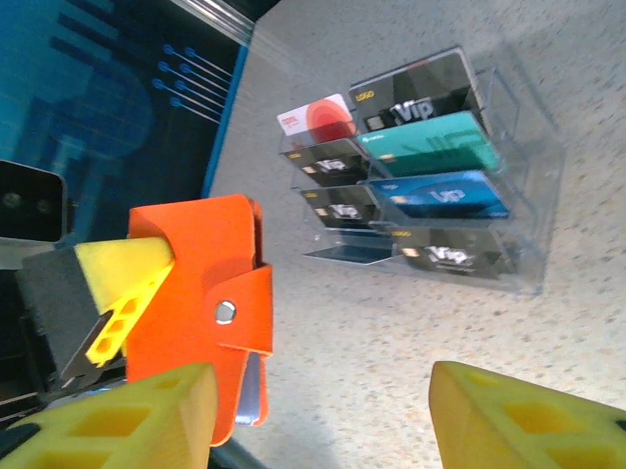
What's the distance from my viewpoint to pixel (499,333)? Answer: around 0.255 m
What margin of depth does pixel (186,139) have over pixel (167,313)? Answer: around 0.602 m
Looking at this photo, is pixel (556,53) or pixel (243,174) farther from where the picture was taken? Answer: pixel (243,174)
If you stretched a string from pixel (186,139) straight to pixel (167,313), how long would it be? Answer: around 0.669 m
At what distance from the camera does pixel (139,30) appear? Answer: around 0.725 m
